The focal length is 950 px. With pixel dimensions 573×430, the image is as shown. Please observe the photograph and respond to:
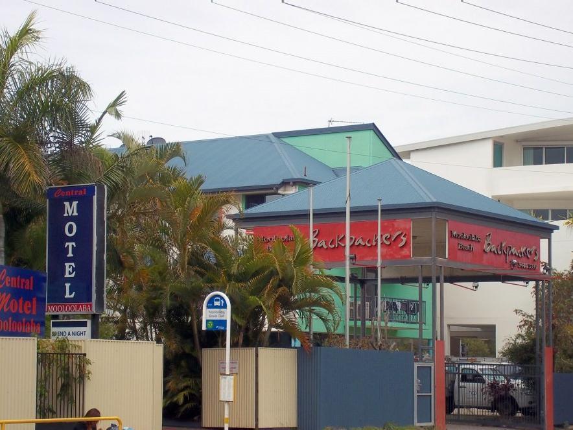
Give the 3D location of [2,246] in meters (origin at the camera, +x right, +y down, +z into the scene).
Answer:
(-6.01, 0.67, 20.25)

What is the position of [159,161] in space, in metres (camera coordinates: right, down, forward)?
(-3.68, -1.54, 27.58)

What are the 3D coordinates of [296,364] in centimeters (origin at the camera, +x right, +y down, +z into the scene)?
(23, 346, 2216)

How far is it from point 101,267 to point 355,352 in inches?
295

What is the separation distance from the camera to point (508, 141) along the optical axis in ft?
203

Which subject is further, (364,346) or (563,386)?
(563,386)

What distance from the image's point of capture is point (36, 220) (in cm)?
2211

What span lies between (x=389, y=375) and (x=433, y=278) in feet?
11.0

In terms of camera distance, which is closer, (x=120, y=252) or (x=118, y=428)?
(x=118, y=428)

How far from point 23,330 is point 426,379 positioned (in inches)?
477

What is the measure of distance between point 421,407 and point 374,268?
7.26m

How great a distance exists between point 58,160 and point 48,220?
9.71 feet

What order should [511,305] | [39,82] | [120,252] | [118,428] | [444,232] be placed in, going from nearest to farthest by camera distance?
[118,428] < [39,82] < [120,252] < [444,232] < [511,305]

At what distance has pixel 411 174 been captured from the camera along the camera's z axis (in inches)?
1161

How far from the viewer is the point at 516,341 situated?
36219 millimetres

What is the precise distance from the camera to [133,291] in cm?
2336

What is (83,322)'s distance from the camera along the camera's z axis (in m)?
18.5

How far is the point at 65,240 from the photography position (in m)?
18.4

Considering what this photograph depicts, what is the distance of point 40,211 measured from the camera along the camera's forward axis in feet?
71.2

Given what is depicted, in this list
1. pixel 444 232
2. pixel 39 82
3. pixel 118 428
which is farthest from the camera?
pixel 444 232

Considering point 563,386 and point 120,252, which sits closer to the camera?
point 120,252

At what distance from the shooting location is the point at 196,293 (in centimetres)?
2253

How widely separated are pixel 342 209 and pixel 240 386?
816 centimetres
